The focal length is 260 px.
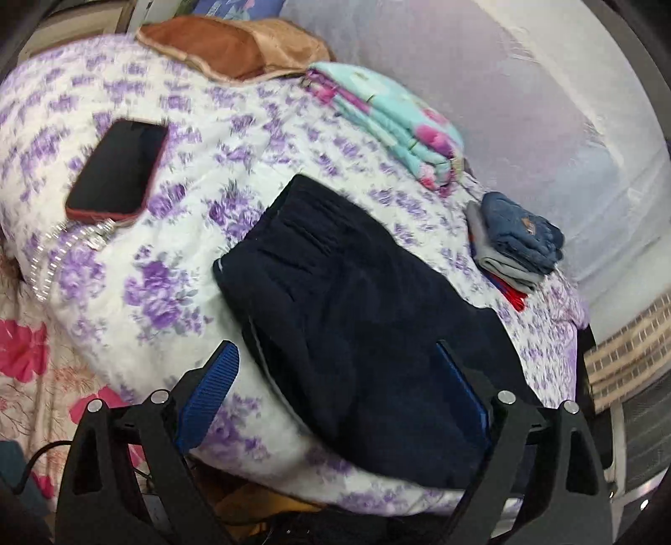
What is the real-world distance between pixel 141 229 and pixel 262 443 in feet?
0.520

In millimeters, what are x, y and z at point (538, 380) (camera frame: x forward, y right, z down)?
(427, 481, 247)

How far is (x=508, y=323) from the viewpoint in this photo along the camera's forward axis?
443 mm

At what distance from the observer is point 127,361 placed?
0.106 m

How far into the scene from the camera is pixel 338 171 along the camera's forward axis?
13.38 inches

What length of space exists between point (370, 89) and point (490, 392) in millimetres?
608

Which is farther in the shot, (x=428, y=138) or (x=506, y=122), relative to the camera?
(x=506, y=122)

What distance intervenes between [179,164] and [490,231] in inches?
21.78

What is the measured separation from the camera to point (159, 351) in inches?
4.69

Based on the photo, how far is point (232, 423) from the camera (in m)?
0.126

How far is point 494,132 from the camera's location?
67.6 centimetres

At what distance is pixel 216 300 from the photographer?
15.0 cm

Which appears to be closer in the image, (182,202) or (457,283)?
(182,202)

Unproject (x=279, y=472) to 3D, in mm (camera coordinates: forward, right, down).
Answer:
(129, -36, 128)

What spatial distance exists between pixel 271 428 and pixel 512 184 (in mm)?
1026

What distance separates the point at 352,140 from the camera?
1.408 ft

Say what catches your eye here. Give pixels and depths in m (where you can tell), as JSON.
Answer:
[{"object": "black phone", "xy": [118, 170]}, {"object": "brown cushion", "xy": [235, 46]}, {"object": "purple-flowered cover", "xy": [176, 235], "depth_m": 0.152}, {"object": "folded floral blanket", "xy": [386, 122], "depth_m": 0.487}]

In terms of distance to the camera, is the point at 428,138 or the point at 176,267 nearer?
the point at 176,267
